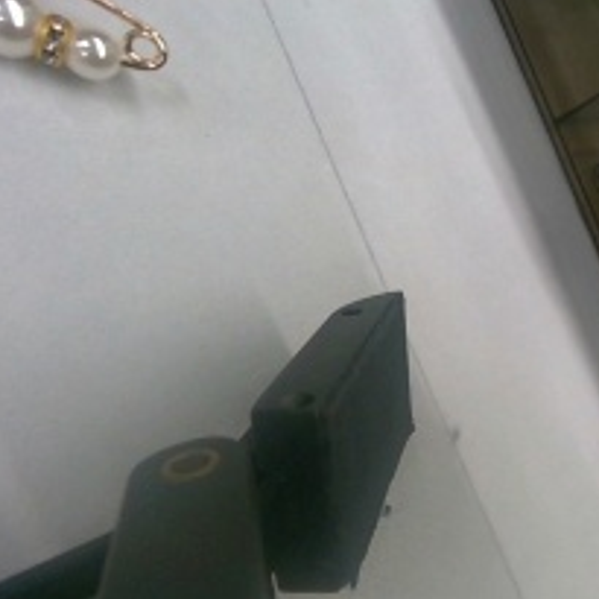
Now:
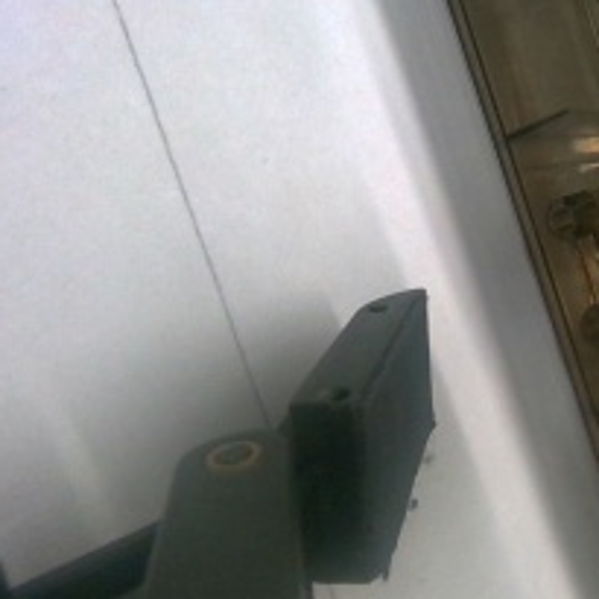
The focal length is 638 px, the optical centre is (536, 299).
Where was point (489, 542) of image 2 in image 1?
[568, 434]
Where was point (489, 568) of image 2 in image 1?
[570, 454]
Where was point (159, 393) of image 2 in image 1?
[334, 302]
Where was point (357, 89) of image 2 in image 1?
[440, 92]
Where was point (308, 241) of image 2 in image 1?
[417, 203]
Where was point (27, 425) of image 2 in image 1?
[263, 316]
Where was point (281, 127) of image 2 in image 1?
[391, 122]
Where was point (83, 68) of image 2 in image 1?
[269, 89]
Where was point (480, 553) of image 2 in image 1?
[562, 442]
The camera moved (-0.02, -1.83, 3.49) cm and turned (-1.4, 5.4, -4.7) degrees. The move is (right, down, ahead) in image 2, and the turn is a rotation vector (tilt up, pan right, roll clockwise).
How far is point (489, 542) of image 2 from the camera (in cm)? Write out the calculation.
Match in image 1: (568, 434)
Lens distortion: small
Corrected for the turn = (568, 434) rotated by (1.4, -5.4, 4.7) degrees = (497, 418)
Disparity in y = 418 - 542 = -124 px
Pixels from centre = 418 - 299 = 119 px
Depth = (focal length · move down - pixels from centre · move ahead) / disparity = (638 · (-1.83) - 119 · 3.49) / (-124) = (-1167.54 - 415.31) / (-124) = -1582.85 / (-124) = 12.8 cm
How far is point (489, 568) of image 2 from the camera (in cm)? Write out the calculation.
Match in image 1: (570, 454)
Lens distortion: small
Corrected for the turn = (570, 454) rotated by (1.4, -5.4, 4.7) degrees = (498, 437)
Disparity in y = 437 - 568 = -131 px
Pixels from centre = 437 - 299 = 138 px
Depth = (focal length · move down - pixels from centre · move ahead) / disparity = (638 · (-1.83) - 138 · 3.49) / (-131) = (-1167.54 - 481.62) / (-131) = -1649.16 / (-131) = 12.6 cm
